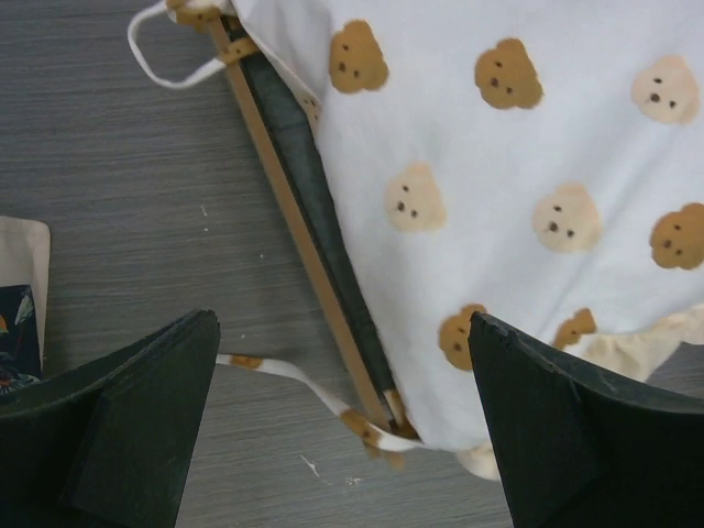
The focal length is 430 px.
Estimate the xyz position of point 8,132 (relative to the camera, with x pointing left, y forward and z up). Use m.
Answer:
(0.313, 0.388, 0.122)

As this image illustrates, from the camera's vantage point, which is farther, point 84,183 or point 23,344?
point 84,183

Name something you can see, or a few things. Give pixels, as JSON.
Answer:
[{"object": "cushion", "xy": [517, 220]}]

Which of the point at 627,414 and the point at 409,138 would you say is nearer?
the point at 627,414

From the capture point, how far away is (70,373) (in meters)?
0.088

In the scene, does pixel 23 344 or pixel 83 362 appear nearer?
pixel 23 344

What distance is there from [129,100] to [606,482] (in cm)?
45.7

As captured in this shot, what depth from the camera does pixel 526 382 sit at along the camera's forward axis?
0.102 m

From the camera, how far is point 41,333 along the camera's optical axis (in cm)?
36.2

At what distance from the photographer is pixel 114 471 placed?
0.083 meters

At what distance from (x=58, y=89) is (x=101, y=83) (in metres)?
0.039

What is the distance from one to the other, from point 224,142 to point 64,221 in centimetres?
15.8

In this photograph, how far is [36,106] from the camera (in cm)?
39.4

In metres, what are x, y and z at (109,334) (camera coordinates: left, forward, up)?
(0.210, 0.370, -0.059)

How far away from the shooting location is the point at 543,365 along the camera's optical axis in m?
0.094

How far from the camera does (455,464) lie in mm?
380

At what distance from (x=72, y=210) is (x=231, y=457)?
259mm

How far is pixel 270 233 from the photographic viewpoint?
0.394 metres
